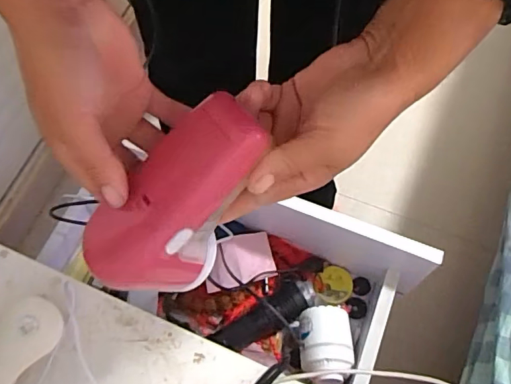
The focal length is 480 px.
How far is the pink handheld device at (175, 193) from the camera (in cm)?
28.6
